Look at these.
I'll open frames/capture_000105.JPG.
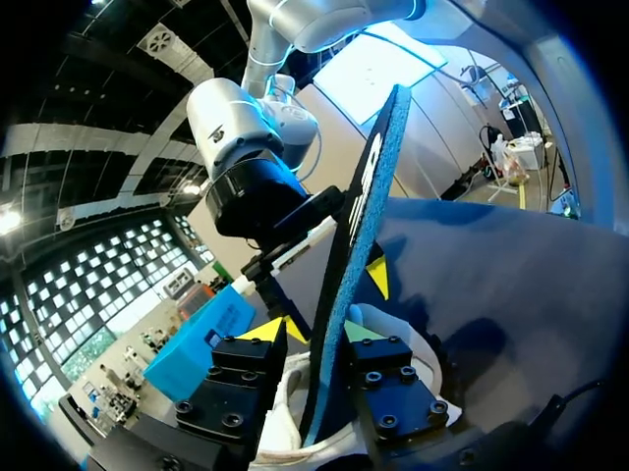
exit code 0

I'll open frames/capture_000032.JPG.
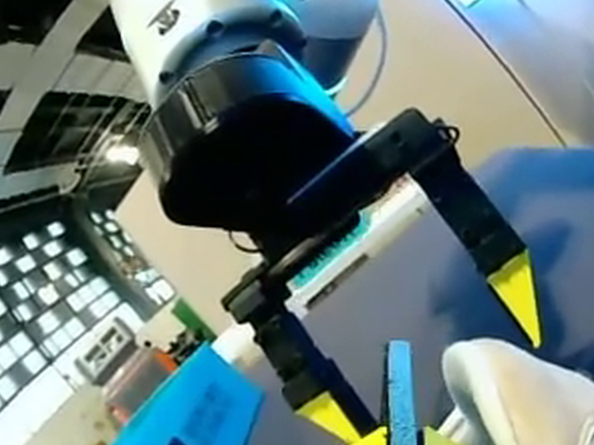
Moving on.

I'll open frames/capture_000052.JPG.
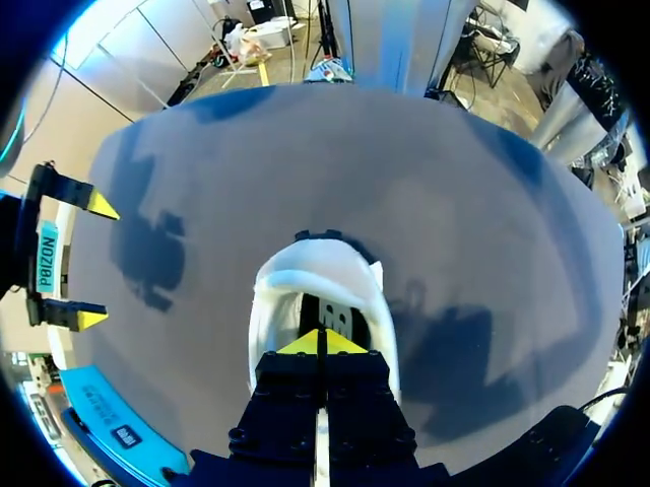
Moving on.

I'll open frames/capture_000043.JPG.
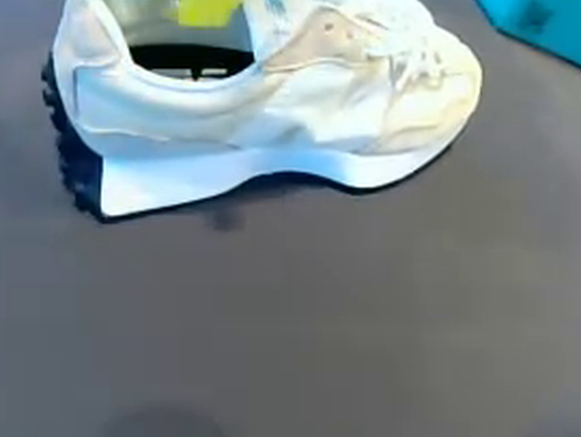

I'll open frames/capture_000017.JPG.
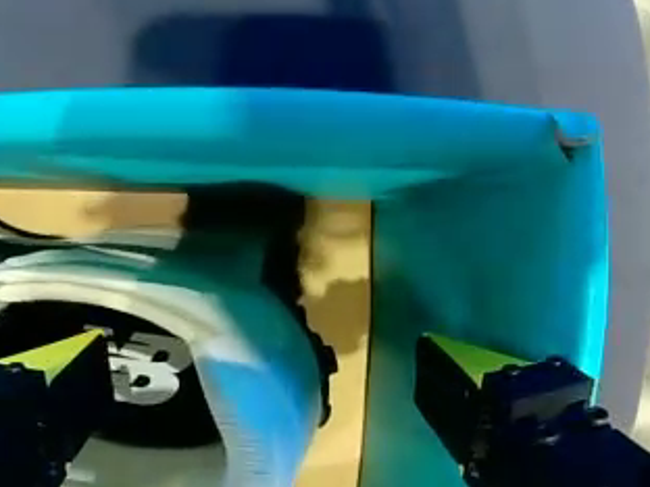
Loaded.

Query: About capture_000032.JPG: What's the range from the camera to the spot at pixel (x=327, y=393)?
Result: ~0.18 m.
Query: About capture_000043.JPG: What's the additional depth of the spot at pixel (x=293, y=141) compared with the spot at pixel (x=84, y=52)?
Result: ~0.07 m.
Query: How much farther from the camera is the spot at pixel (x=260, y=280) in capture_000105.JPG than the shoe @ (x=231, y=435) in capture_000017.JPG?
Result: 0.13 m.
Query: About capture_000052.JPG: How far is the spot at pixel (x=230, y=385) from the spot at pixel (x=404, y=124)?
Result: ~0.37 m.
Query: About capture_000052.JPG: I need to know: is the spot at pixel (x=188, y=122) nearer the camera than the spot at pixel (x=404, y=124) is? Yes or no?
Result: No.
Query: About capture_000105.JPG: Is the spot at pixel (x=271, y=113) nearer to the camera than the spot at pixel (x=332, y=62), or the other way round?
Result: The spot at pixel (x=271, y=113).
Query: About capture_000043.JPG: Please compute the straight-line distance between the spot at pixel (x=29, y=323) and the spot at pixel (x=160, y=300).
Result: ~0.07 m.
